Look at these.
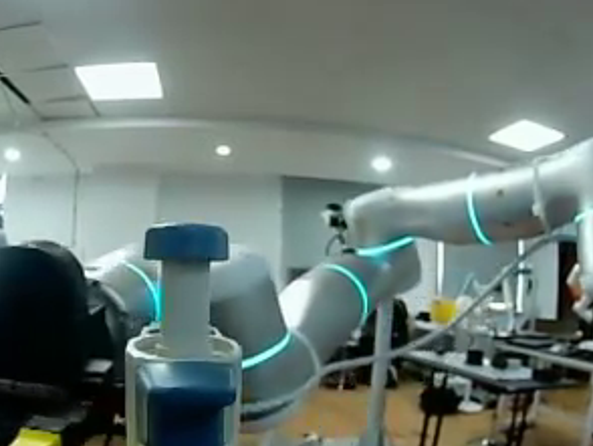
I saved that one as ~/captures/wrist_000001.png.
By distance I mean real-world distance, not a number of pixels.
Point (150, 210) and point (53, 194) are 1.31 m apart.
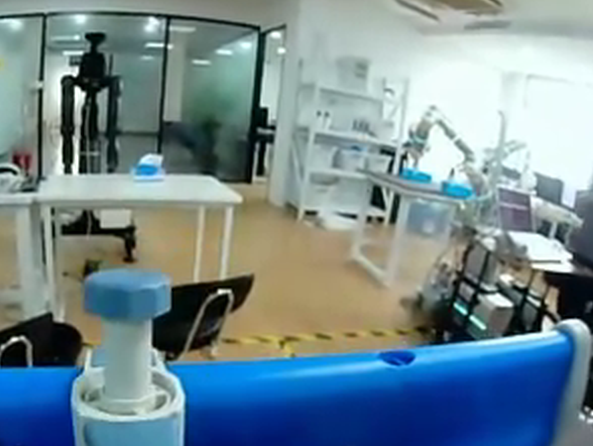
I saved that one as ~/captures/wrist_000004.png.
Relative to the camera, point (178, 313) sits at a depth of 1.07 m.
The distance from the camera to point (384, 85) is 4.77 m.
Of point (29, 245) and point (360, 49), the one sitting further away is point (360, 49).
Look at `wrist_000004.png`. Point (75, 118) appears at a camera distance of 2.65 m.
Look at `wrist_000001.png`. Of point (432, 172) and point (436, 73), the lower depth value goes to point (436, 73).
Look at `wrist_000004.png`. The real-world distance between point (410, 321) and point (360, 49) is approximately 3.28 m.
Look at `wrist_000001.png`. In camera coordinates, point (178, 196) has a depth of 5.28 m.
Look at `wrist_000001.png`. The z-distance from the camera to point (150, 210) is 5.15 m.
